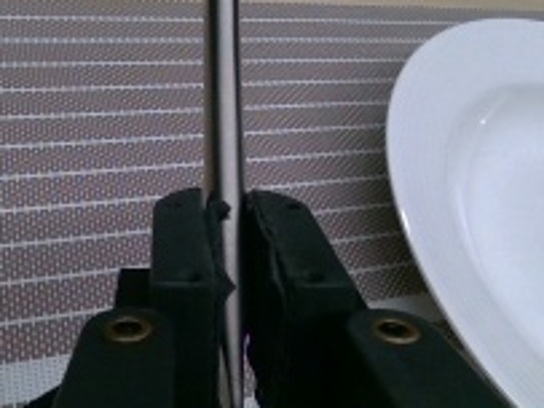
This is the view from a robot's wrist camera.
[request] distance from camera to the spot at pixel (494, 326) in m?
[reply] 0.191
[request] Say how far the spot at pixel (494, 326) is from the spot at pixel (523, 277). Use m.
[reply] 0.053
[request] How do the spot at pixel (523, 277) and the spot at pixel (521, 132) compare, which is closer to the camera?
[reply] spot at pixel (523, 277)
